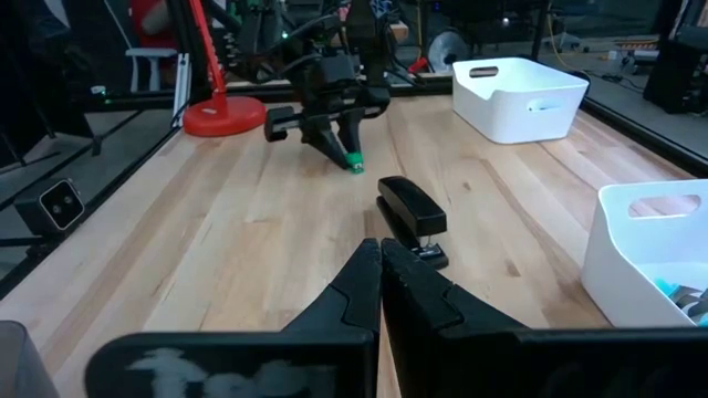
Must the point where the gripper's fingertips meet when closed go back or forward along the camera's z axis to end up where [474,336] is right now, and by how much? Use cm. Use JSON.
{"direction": "back", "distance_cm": 6.3}

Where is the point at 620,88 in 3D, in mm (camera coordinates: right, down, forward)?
(2436, -998, 3255)

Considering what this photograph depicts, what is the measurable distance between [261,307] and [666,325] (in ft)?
0.886

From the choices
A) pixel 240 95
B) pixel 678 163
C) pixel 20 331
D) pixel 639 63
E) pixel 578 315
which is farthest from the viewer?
pixel 639 63

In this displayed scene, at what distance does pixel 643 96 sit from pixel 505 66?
329.9 cm

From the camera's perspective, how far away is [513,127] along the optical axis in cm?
50.8

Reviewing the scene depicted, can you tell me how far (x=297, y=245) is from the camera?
1.155 feet

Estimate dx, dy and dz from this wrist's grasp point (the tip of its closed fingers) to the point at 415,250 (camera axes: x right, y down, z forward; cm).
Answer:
(4.6, 2.9, 21.8)

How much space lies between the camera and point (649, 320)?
0.727ft

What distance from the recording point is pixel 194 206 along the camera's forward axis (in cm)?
42.0

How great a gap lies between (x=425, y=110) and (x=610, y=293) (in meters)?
0.462

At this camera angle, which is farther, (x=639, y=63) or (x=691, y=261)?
(x=639, y=63)

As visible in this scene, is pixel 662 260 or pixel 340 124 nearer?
pixel 662 260

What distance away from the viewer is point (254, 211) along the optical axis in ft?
1.332

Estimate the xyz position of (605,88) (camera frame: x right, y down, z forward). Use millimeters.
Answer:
(2319, -1005, 3276)

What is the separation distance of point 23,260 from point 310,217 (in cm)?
28.0

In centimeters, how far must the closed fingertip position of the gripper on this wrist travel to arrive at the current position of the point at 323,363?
7.5

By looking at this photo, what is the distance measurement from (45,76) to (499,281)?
3.686 metres

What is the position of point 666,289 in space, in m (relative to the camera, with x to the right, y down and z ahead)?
(0.226, 0.066, 0.257)

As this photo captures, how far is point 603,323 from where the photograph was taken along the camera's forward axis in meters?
0.262

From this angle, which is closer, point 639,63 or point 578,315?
point 578,315

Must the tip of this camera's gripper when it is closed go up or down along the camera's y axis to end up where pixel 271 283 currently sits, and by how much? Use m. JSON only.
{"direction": "down", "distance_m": 0.055}

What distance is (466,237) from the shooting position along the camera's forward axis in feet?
1.156

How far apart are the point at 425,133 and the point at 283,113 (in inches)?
8.90

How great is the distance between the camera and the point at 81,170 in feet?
8.081

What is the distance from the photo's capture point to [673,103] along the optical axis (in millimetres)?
2708

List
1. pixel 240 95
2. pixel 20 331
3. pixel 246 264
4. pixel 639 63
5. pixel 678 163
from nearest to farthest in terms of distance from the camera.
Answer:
1. pixel 20 331
2. pixel 246 264
3. pixel 678 163
4. pixel 240 95
5. pixel 639 63
